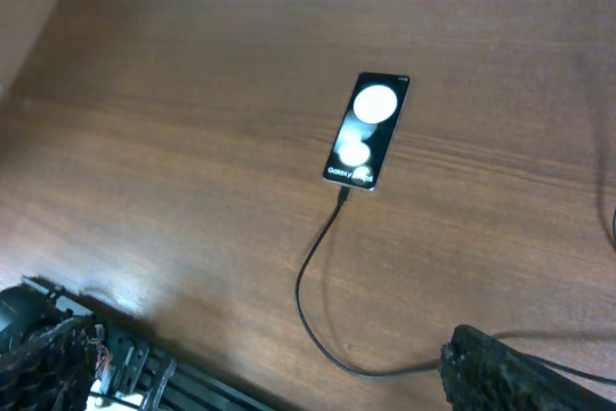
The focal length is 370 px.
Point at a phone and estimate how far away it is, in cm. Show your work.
Pixel: (357, 155)
Edges: (343, 120), (392, 137)
Size in pixels = √((392 − 343)² + (137 − 120)²) = 52 px
True size ≈ 7.0 cm
Distance from the camera = focal length × true size ÷ size in pixels = 370 × 7.0 ÷ 52 = 49.8 cm
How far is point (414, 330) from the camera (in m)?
0.395
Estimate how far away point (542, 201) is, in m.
0.390
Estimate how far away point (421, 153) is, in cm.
45.4
